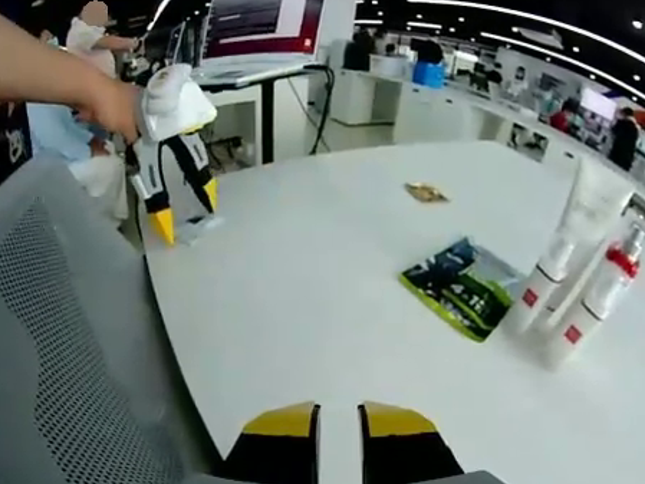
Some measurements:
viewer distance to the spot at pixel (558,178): 806 mm
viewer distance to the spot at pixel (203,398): 194 mm
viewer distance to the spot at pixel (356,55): 3385 mm
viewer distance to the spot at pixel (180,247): 343 mm
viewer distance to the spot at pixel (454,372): 223 mm
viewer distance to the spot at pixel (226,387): 205 mm
